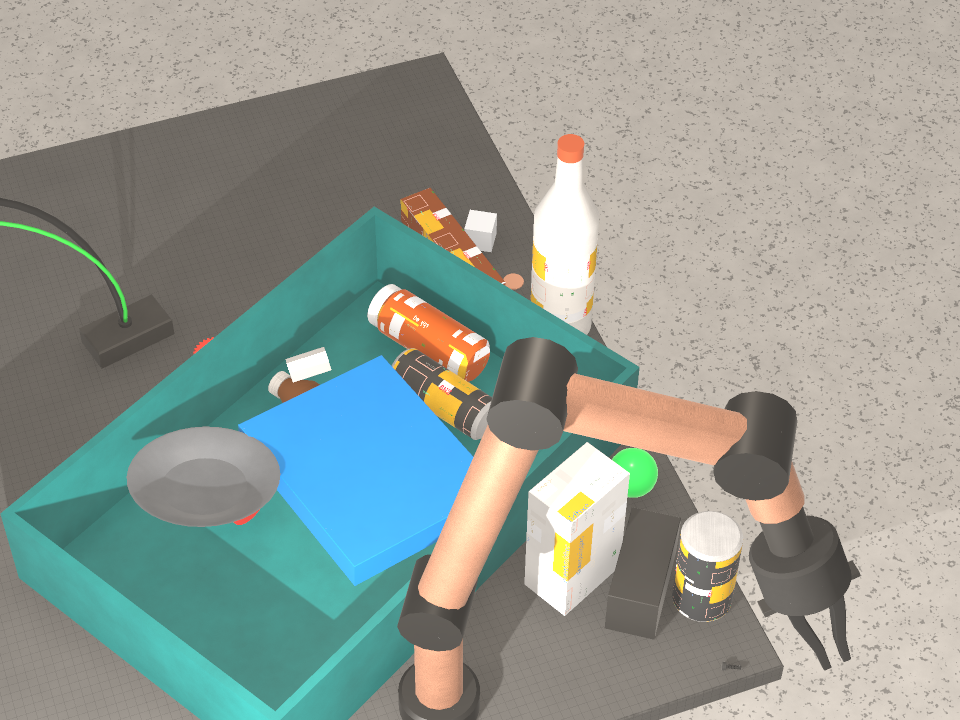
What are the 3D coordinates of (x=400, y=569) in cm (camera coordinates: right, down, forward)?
(-8.8, 23.3, 224.1)

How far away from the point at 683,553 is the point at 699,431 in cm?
43.0

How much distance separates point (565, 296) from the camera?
239.5 cm

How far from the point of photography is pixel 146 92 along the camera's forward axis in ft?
13.506

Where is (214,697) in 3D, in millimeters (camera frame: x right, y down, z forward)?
(-270, 343, 2048)

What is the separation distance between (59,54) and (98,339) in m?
1.916

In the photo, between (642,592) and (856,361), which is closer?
(642,592)

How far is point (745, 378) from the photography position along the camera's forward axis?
11.915ft

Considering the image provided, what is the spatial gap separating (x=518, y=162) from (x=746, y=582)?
106.4 cm

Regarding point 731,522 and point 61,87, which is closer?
point 731,522

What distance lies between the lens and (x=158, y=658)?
2.089m

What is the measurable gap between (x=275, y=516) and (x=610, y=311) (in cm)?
154.7

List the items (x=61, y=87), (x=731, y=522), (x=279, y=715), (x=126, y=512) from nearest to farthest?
(x=279, y=715), (x=731, y=522), (x=126, y=512), (x=61, y=87)

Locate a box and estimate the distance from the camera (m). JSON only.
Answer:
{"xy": [364, 466], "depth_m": 2.223}

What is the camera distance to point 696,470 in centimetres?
349.5

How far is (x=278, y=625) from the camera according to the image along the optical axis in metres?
2.192

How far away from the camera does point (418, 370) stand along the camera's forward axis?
93.01 inches

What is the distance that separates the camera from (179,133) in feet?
8.866
